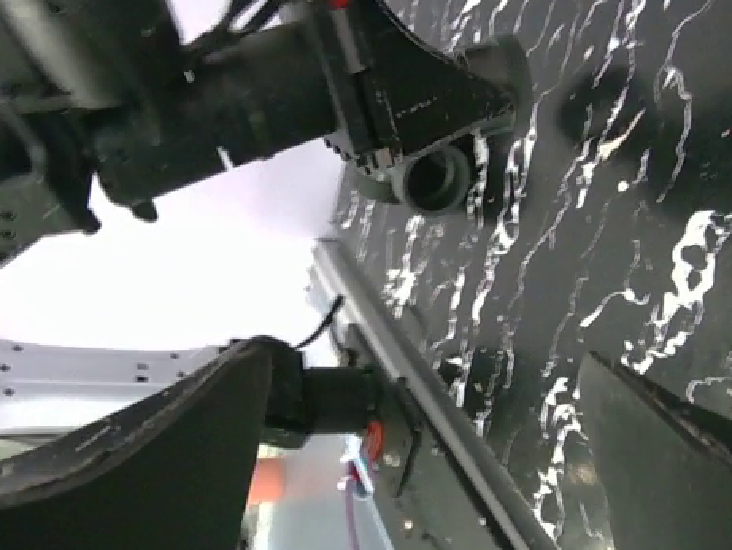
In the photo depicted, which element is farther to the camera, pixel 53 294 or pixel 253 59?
pixel 53 294

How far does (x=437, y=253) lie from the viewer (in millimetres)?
512

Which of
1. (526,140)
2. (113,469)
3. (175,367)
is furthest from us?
(175,367)

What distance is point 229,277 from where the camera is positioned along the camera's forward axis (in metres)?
0.836

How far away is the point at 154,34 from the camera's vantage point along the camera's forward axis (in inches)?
9.22

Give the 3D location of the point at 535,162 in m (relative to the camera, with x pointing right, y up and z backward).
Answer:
(0.109, 0.072, -0.391)

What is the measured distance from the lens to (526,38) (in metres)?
0.414

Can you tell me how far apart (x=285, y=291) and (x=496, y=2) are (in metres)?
0.515

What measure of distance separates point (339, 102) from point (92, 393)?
1.067 feet

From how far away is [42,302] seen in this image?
783 mm

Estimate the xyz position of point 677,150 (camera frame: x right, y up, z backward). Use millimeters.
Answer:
(149, 60, -284)

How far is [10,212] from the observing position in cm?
28.0

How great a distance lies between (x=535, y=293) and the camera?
0.380 metres

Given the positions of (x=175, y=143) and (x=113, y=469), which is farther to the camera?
(x=175, y=143)

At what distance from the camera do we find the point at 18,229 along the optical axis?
11.24 inches

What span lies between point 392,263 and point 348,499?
0.251m

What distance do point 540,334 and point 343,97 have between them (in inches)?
7.51

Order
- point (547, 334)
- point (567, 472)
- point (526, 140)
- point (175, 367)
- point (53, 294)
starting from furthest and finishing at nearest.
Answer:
point (53, 294) → point (175, 367) → point (526, 140) → point (547, 334) → point (567, 472)

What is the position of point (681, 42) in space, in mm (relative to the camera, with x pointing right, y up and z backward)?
(153, 113, -286)

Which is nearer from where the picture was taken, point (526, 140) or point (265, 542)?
point (526, 140)

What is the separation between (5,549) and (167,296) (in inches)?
31.34

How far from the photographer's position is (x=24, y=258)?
0.755m

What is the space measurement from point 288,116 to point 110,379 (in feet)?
0.993
